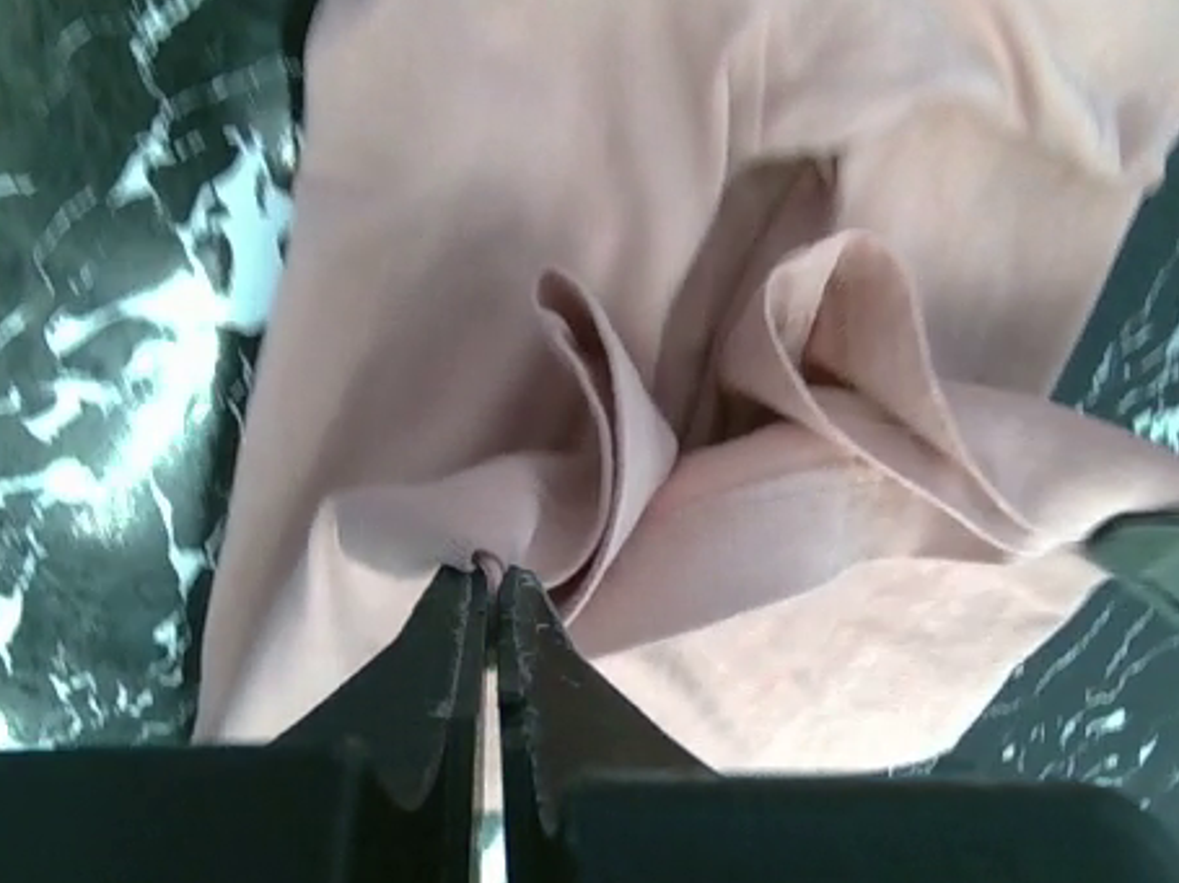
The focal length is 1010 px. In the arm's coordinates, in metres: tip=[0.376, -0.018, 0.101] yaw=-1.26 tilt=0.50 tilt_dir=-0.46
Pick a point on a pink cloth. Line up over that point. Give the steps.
Pink cloth: pixel (732, 159)
Going straight down, the gripper lands at: (364, 365)
Gap right in the image ≈ 0.077 m
Gap up in the image ≈ 0.040 m
Image right, in the arm's axes = (cos(yaw), sin(yaw)) = (cos(-1.26), sin(-1.26)) = (0.306, -0.952)
Image up, in the arm's axes = (-sin(yaw), cos(yaw)) = (0.952, 0.306)
Move = gap right · image right + gap up · image up = 0.077 · (0.306, -0.952) + 0.040 · (0.952, 0.306) = (0.062, -0.061) m
Goal = tip + move = (0.376, -0.018) + (0.062, -0.061) = (0.438, -0.079) m
Length of the move = √(0.062² + (-0.061)²) = 0.087 m
Lined up before the move (within 0.02 m)? 0.087 ≥ 0.02, so no
